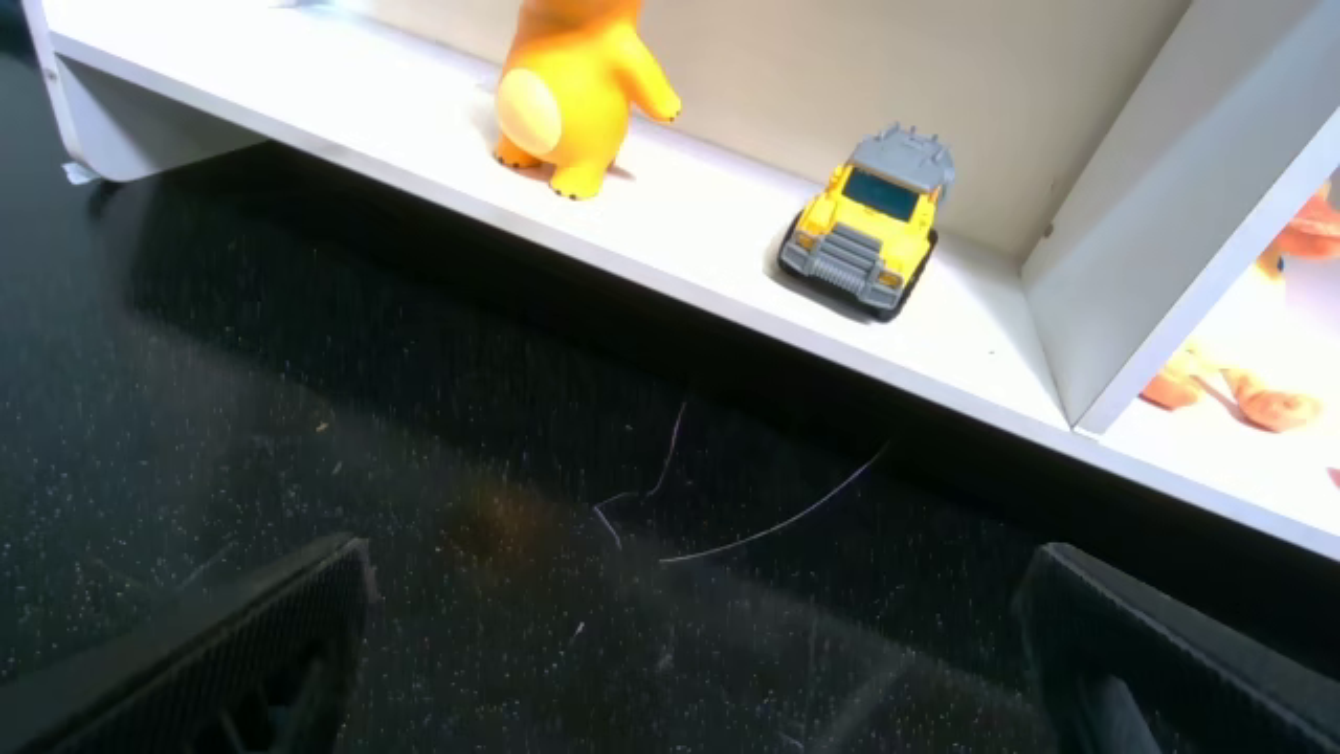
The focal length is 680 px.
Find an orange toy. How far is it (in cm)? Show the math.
Location: (576, 84)
Endpoints: (497, 100), (679, 100)
Size in pixels = 679 - 497 = 182 px
True size ~ 8.6 cm
Depth = focal length * true size / size in pixels = 680 * 8.6 / 182 = 32.1 cm
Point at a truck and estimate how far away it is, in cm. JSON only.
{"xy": [869, 204], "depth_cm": 29.8}
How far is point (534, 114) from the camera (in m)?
0.313
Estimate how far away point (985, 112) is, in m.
0.396
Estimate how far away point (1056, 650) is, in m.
0.089
